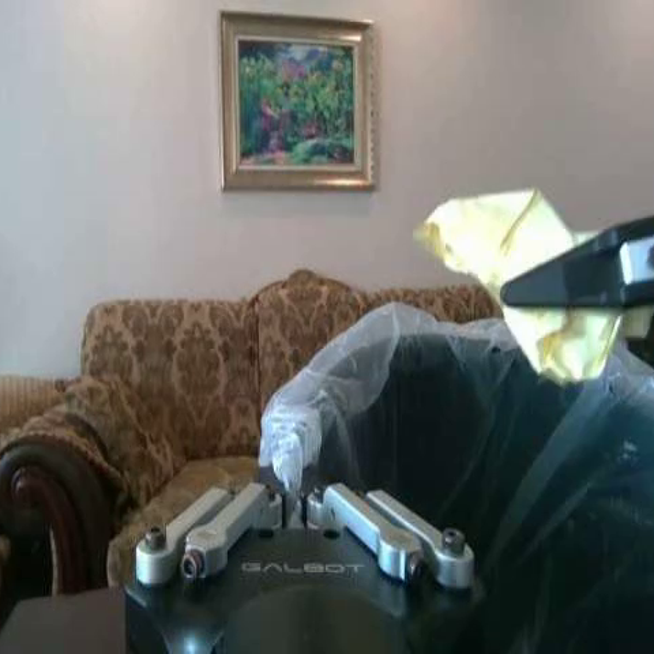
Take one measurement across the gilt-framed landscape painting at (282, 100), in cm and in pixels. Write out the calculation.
Real size ≈ 80.5 cm
Endpoints: (221, 100), (375, 100)
Size in pixels = 375 - 221 = 154 px
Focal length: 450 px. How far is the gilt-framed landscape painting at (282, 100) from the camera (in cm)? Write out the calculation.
Distance from the camera = focal length * real size / size in pixels = 450 * 80.5 / 154 = 235.2 cm
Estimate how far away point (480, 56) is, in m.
2.451
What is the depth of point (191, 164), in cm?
220.6
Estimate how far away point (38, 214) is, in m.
2.096
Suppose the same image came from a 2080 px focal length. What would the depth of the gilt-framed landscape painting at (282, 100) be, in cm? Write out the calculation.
Distance from the camera = focal length * real size / size in pixels = 2080 * 80.5 / 154 = 1087.3 cm
